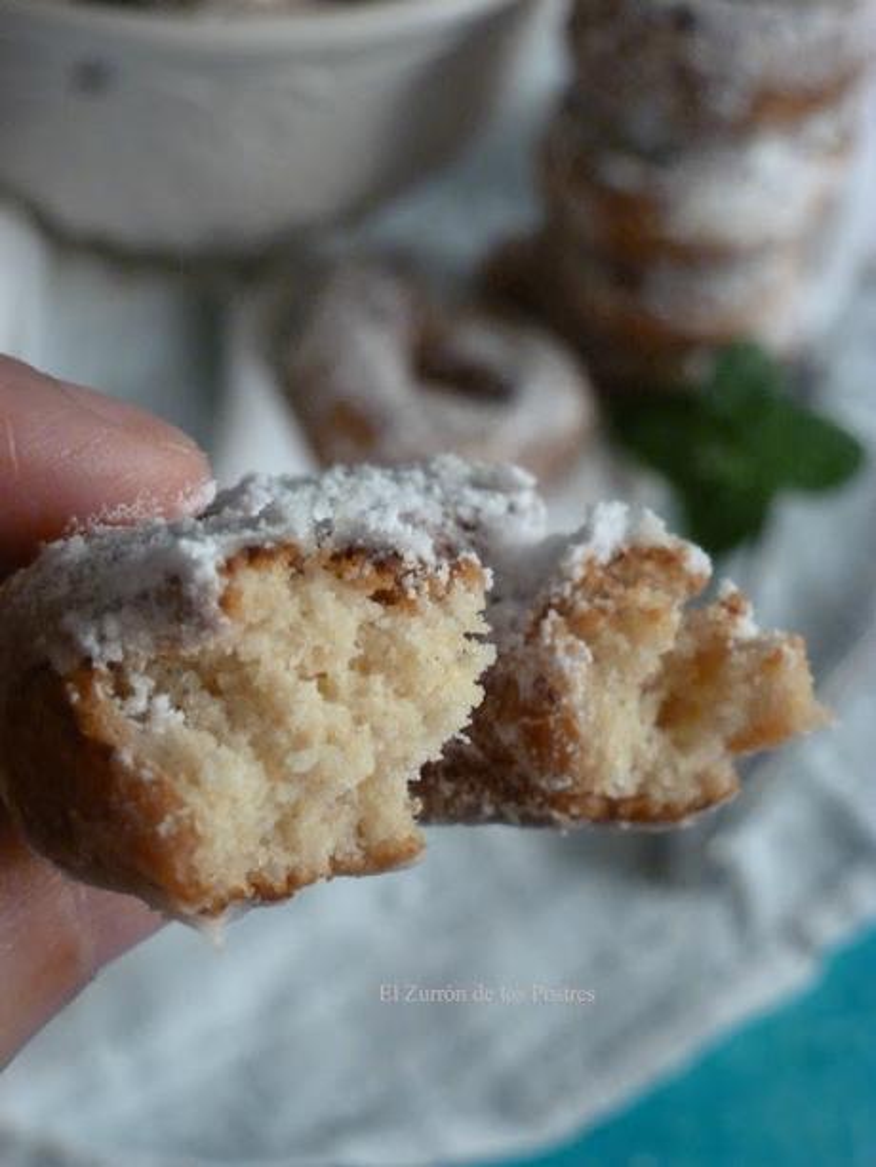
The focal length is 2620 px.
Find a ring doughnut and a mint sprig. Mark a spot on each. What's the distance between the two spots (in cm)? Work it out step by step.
Ring doughnut: pixel (431, 379), depth: about 51.5 cm
Mint sprig: pixel (734, 446), depth: about 49.3 cm
Difference across the image: about 5.9 cm
Depth difference = 51.5 - 49.3 = 2.2 cm
Total distance = sqrt(difference across the image^2 + depth difference^2) = sqrt(5.9^2 + 2.2^2) = 6.3 cm
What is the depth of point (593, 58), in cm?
48.4
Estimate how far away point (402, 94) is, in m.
0.480
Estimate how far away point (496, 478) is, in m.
0.330
